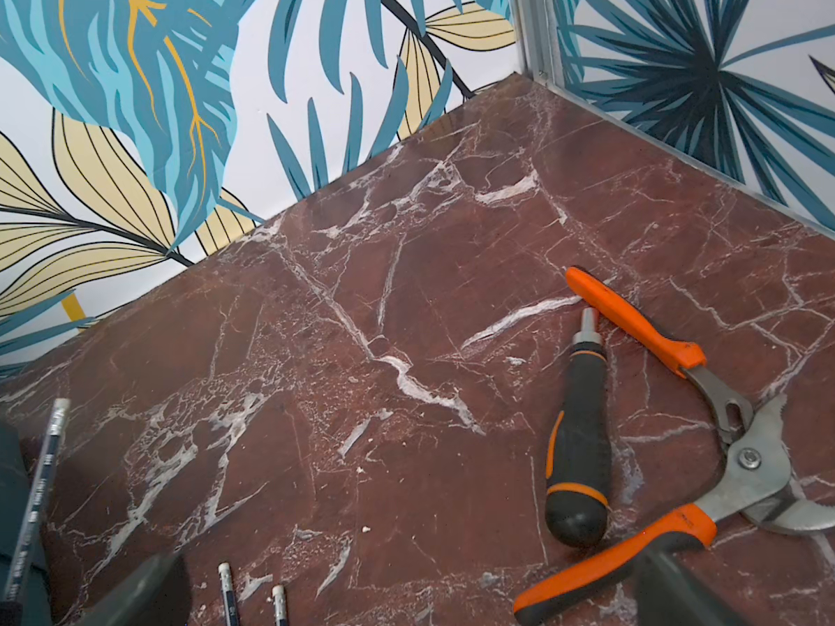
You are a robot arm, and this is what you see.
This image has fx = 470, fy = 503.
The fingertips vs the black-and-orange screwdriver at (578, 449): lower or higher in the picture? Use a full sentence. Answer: In the picture, the fingertips appear lower than the black-and-orange screwdriver at (578, 449).
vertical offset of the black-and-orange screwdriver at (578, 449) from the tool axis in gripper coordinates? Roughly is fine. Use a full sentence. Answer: The gripper's vertical error to the black-and-orange screwdriver at (578, 449), expressed in its own frame, is 0.10 metres down.
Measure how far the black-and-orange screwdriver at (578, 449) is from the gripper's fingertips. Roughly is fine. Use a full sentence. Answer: From the fingertips, the distance to the black-and-orange screwdriver at (578, 449) comes to 0.20 metres.
